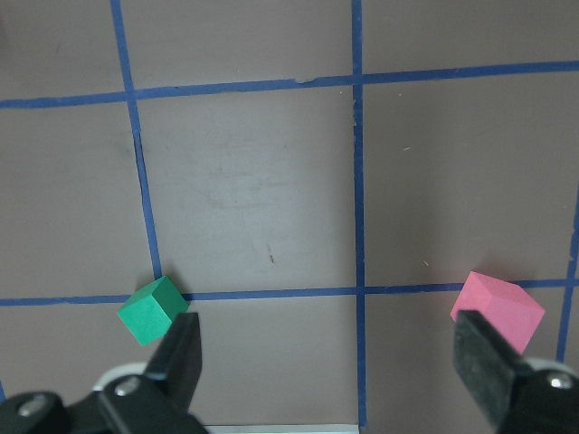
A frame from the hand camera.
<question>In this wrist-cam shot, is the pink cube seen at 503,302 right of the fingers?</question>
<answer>Yes</answer>
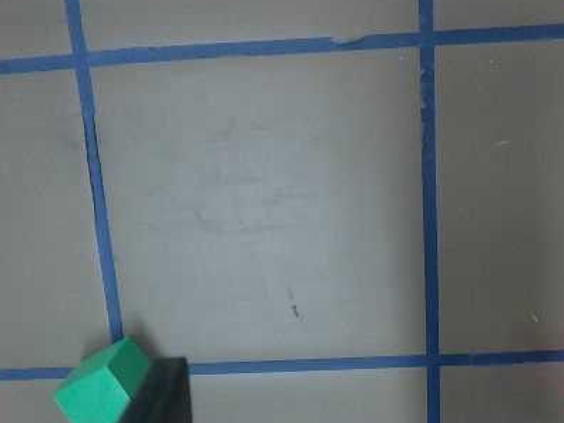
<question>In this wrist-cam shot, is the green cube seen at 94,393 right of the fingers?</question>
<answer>No</answer>
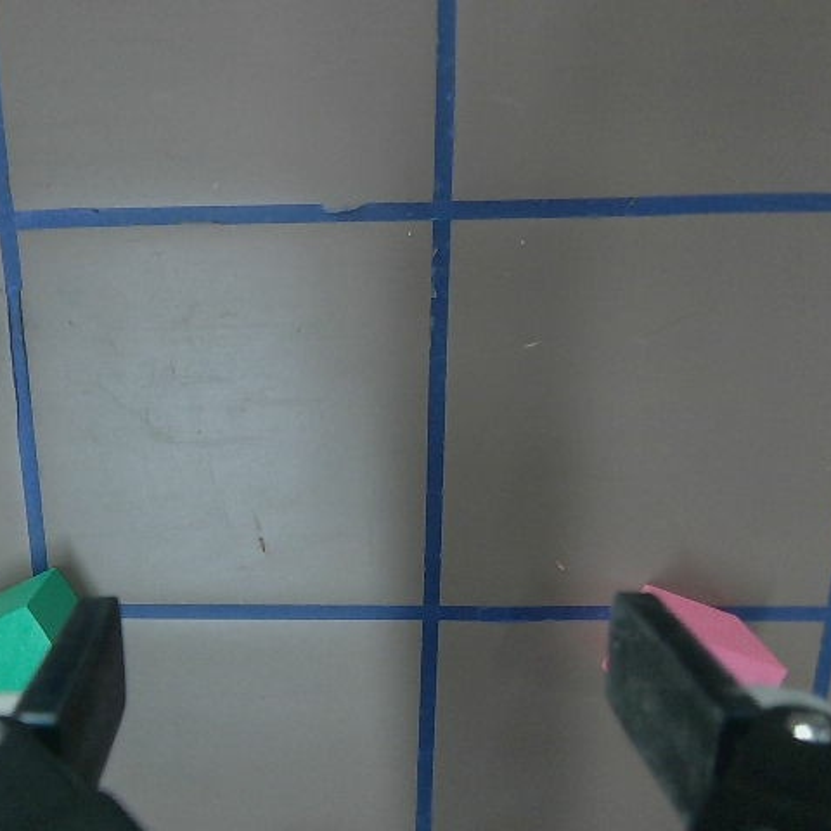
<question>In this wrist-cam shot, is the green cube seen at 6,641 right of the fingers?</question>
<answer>No</answer>
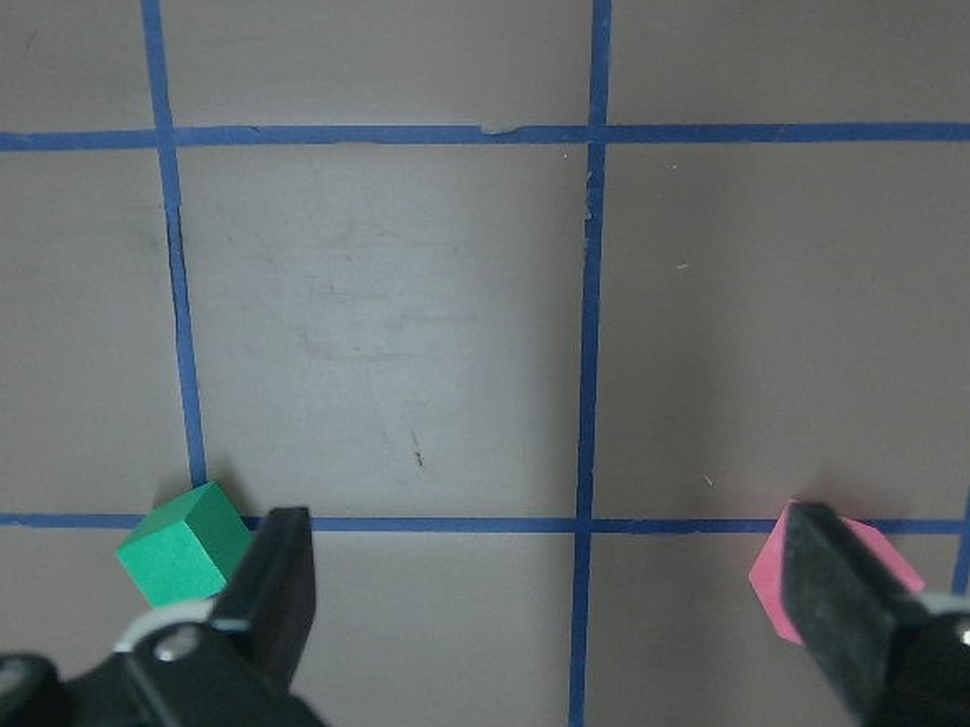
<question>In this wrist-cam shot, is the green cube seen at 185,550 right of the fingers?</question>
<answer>No</answer>
